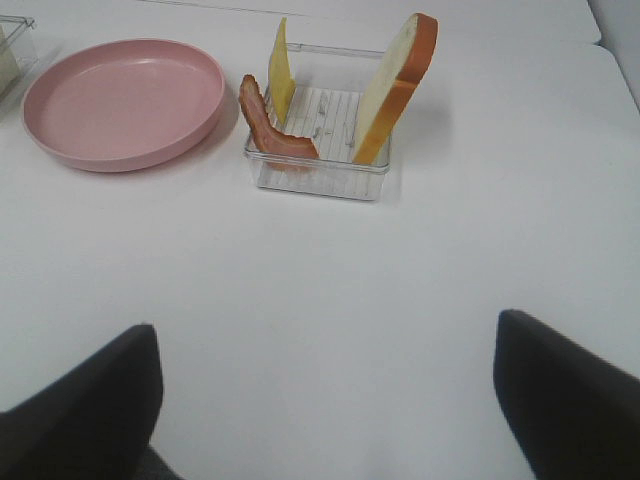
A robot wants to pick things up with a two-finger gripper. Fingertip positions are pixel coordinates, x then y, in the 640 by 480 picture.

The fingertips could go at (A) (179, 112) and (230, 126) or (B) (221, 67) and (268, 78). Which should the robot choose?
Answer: A

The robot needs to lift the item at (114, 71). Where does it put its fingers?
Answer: [[170, 110], [244, 121]]

